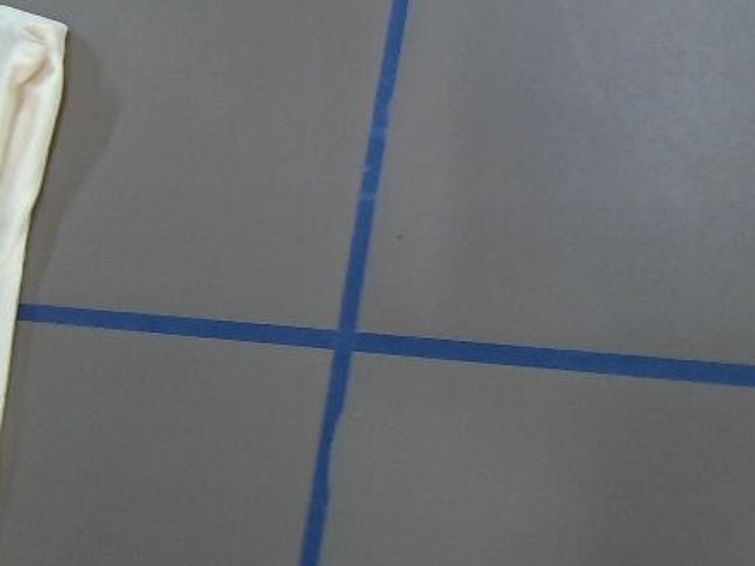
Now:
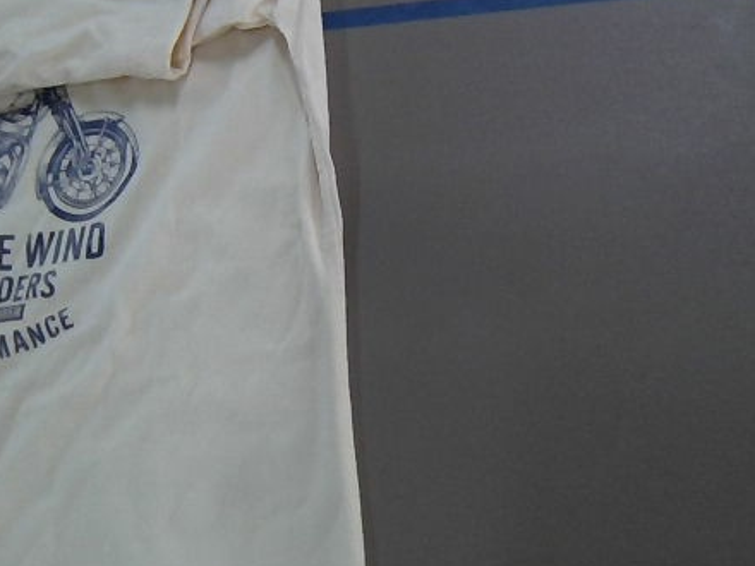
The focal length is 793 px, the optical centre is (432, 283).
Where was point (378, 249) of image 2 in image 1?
[14, 531]
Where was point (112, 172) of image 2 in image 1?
out of view
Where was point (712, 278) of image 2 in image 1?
out of view
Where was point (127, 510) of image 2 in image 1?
out of view
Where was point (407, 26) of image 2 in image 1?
[76, 333]
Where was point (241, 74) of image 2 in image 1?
out of view
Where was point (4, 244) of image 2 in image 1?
out of view
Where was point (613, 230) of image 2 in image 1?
[180, 549]
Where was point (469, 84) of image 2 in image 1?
[108, 397]
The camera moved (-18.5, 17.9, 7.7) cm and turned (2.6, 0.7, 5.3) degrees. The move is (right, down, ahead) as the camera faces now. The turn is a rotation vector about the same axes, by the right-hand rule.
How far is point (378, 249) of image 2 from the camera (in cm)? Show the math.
Match in image 1: (14, 531)
Lens distortion: small
Corrected for the turn = (14, 531) rotated by (-2.6, -0.7, -5.3) degrees = (21, 612)
Shift in y = 612 - 249 = 363 px
Pixels from centre = 612 - 283 = 329 px
Depth = (focal length · move down - pixels from centre · move ahead) / shift = (793 · 17.9 - 329 · 7.7) / 363 = (14194.7 - 2533.3) / 363 = 11661.4 / 363 = 32.1 cm
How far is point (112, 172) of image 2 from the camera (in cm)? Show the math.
Match in image 1: out of view, so can't triangulate
Estimated depth ≈ 35.9 cm
